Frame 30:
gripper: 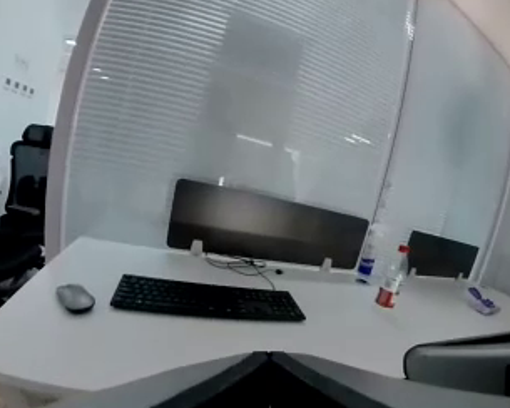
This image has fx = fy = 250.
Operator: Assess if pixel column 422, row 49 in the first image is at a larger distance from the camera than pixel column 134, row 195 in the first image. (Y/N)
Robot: Y
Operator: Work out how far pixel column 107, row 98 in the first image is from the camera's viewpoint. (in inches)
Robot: 29.5 inches
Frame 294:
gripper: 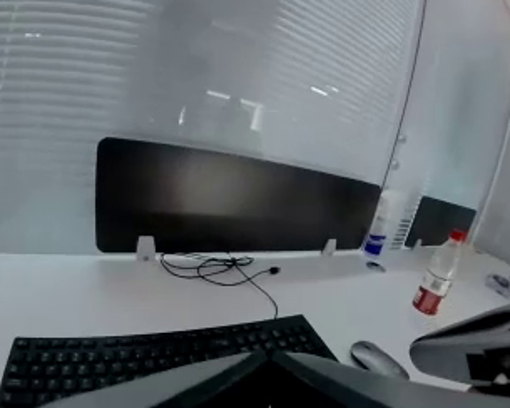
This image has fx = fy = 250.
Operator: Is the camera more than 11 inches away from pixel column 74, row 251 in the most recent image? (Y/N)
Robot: Y
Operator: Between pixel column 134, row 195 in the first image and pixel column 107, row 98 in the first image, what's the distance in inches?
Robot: 13.3 inches
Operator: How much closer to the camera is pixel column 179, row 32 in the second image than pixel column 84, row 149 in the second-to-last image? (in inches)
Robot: 11.1 inches
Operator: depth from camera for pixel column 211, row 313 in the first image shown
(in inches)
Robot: 19.6 inches
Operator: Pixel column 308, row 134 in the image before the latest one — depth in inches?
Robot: 37.1 inches
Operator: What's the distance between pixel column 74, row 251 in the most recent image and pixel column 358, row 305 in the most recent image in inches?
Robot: 25.4 inches
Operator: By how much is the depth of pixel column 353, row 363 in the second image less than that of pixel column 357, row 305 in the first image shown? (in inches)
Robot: 14.9 inches
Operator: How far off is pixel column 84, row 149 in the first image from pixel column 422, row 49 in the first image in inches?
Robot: 60.5 inches
